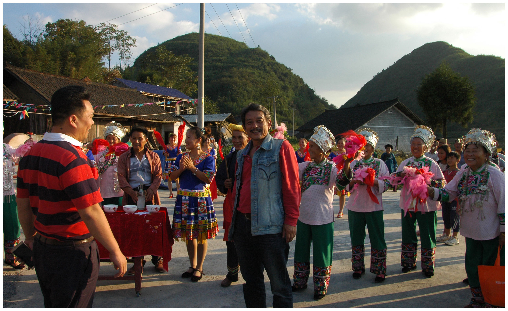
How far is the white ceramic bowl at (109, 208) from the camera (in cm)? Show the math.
Endpoints: (102, 207), (117, 207)
True span: about 17.6 cm
Span in the image = 117 - 102 = 15 px
Focal length: about 310 px
Distance from the camera = focal length * true span / span in the image = 310 * 17.6 / 15 = 363.7 cm
